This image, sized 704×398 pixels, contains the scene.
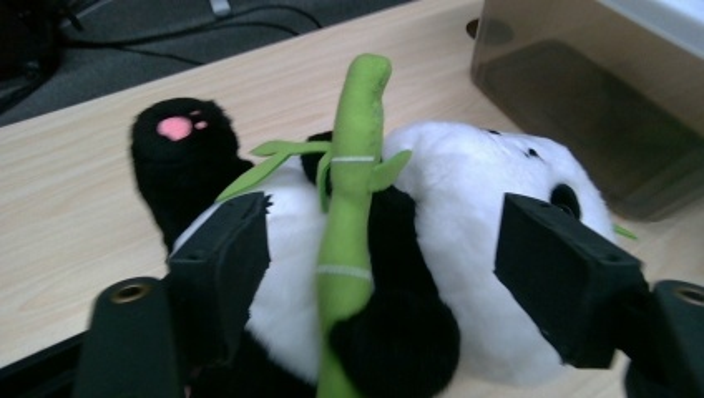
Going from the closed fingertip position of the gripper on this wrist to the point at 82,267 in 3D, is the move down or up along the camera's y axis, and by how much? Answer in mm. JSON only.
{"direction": "down", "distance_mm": 39}

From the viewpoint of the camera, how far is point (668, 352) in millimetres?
53

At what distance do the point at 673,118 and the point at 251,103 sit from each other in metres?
0.29

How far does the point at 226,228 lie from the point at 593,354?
0.250 feet

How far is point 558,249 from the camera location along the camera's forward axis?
7.3 centimetres

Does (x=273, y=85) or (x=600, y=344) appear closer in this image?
(x=600, y=344)

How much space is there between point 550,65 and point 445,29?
171 millimetres

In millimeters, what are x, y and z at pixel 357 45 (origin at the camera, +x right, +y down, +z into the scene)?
(6, -157, 365)

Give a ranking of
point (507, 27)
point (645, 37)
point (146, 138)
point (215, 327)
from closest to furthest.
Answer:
point (215, 327), point (146, 138), point (645, 37), point (507, 27)

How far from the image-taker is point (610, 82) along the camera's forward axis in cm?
20.5

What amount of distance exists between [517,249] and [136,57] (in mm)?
1630

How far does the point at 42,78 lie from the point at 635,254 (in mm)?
1725

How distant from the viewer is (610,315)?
0.07 m

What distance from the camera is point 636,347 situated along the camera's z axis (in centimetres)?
6.2

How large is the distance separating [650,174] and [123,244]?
0.35 meters

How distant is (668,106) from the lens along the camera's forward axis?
0.18 meters

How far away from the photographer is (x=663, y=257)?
239 mm

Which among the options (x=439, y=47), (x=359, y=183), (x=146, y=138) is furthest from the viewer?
(x=439, y=47)

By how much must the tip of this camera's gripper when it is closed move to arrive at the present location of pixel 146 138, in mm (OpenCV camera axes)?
(-95, -33, 36)

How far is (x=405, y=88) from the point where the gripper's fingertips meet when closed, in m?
0.24

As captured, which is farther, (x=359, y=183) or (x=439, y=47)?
(x=439, y=47)

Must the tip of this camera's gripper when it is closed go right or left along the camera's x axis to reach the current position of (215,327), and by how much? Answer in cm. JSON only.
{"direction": "left", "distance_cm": 3.5}

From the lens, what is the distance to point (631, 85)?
7.65 inches

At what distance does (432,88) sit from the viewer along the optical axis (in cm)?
32.9

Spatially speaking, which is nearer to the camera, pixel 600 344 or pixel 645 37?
pixel 600 344

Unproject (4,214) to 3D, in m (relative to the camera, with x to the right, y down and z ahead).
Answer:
(-0.256, 0.011, 0.263)

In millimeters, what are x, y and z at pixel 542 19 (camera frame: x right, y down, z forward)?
(122, -116, 230)
